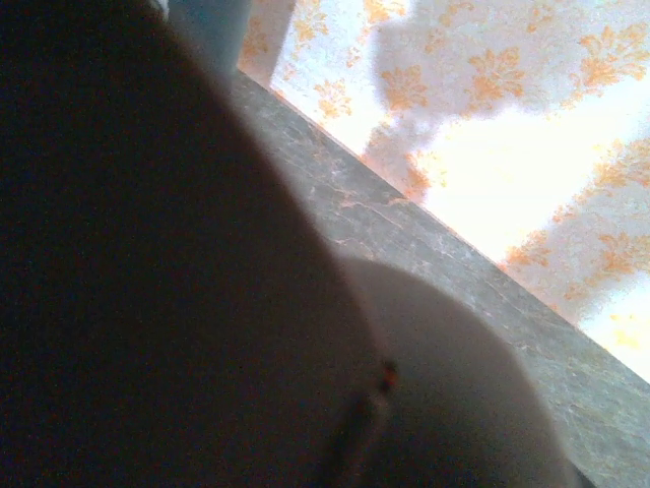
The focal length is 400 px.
Question: Could you tell me how far apart the surface at (562,273) and the surface at (569,233) really are? Reply in plain English.
Answer: Estimated: 0.050 m.

Question: If I'm looking through this camera, how far away is the surface at (585,106)? Reply in plain English.
Answer: Close to 0.354 m.

Question: distance camera the surface at (543,130)
Reply in plain English.
Answer: About 0.381 m.

Question: So is the surface at (569,233) further from the camera than 0.23 m, would you say? Reply YES or NO.
Answer: YES.

Question: Between the surface at (585,106) and the surface at (420,175), what's the distance? Reply in plain English.
Answer: About 0.175 m, straight-line.

Question: How much distance lies between the surface at (510,298) and the surface at (287,50), point to point? Reply in plain English.
Answer: Estimated: 0.394 m.

Question: Report the depth value at the surface at (510,298). Reply in plain English.
Answer: It's roughly 0.434 m from the lens.

